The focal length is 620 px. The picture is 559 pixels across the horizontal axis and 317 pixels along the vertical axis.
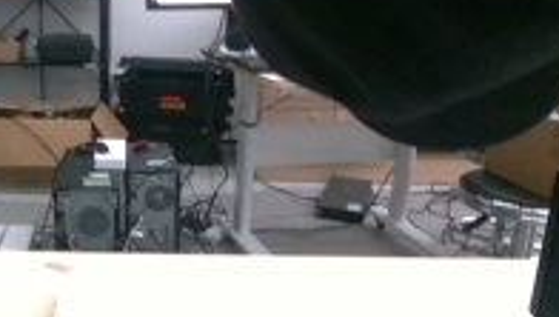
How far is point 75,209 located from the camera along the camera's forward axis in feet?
4.981

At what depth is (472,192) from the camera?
1.528 meters

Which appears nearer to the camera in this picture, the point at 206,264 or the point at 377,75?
the point at 377,75

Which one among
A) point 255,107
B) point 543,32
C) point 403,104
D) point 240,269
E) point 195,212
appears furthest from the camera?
point 195,212

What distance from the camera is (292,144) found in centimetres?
207.0

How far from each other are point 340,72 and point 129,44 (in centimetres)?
305.7

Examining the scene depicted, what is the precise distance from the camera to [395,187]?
2.245 meters

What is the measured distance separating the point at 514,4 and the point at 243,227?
1896mm

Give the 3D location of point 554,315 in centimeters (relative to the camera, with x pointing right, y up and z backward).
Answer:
(4.1, -2.4, -10.0)

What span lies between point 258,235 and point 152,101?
0.975m

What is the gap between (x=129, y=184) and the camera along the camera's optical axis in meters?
1.731

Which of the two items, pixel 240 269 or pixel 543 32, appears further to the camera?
pixel 240 269

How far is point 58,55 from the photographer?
2.861 meters

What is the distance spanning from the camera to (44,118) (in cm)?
258.0

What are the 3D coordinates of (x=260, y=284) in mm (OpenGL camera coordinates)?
(-16, -100, -500)

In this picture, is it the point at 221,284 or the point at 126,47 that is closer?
the point at 221,284

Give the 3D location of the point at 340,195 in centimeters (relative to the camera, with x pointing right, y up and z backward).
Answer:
(23.3, -14.9, -255.4)

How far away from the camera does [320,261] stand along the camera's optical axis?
1.819ft

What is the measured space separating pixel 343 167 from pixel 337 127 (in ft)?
2.651

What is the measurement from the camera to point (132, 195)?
5.746 feet

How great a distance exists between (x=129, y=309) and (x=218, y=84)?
2475mm

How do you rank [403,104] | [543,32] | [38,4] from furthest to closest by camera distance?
[38,4] > [403,104] > [543,32]

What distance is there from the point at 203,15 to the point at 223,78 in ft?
1.451
